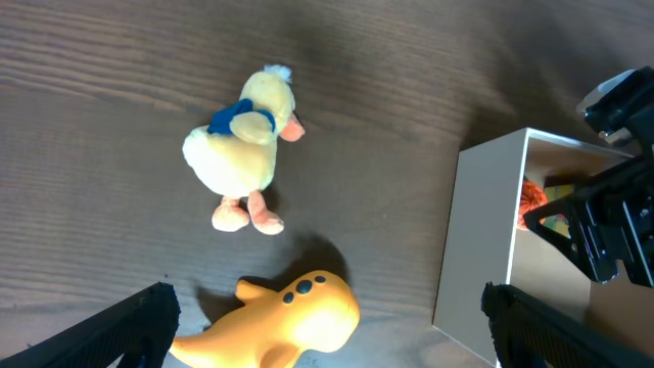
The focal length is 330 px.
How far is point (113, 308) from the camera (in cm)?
7.6
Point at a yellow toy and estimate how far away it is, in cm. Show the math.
Pixel: (296, 320)
Edge pixels: (205, 331), (358, 312)
Size in pixels = √((358 - 205)² + (331 - 312)²) = 154 px
Real size ≈ 12.3 cm
Depth = focal length × real size / size in pixels = 330 × 12.3 / 154 = 26.4 cm
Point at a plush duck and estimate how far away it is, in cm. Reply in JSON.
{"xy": [230, 146], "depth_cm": 26.3}
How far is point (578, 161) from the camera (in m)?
0.303
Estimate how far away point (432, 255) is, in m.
0.347
